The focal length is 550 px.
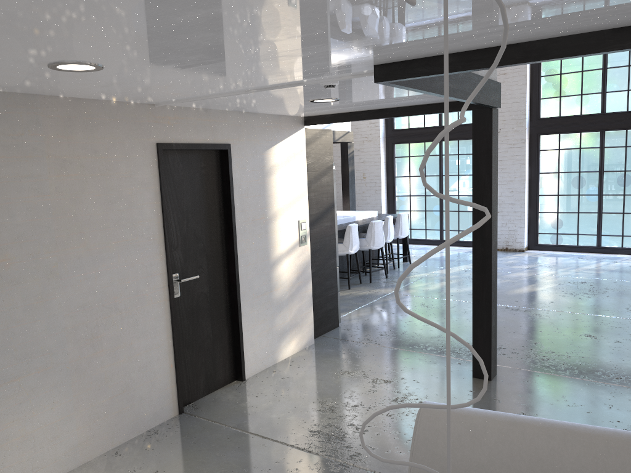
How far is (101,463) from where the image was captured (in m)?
3.47

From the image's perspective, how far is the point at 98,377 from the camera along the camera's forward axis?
3537mm

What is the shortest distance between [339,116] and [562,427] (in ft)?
11.8

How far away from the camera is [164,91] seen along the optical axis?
3.22 meters

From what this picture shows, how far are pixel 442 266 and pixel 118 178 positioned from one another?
22.4ft

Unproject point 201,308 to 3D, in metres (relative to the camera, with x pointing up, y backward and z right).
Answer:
(-0.50, -4.36, -0.91)

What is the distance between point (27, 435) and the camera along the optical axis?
10.4ft

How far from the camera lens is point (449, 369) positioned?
0.52 metres

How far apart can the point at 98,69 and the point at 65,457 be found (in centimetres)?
237

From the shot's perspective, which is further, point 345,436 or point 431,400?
point 431,400

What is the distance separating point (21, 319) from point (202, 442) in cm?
141

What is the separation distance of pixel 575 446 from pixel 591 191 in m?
9.10

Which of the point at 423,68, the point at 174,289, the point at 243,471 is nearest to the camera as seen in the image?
the point at 423,68

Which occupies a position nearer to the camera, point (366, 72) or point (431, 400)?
point (366, 72)

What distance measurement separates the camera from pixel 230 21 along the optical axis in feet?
5.73

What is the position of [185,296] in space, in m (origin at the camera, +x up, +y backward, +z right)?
(-0.40, -4.21, -1.00)

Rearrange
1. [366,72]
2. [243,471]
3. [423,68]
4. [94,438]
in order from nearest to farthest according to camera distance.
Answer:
[423,68] → [366,72] → [243,471] → [94,438]

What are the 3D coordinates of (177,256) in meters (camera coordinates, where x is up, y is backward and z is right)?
(-0.09, -4.12, -1.04)

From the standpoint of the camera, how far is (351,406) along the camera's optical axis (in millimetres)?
4126

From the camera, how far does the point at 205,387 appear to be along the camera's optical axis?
4.43m

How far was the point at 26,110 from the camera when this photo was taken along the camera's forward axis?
10.1 ft

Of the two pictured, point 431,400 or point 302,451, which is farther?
point 431,400

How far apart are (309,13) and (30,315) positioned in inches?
96.3
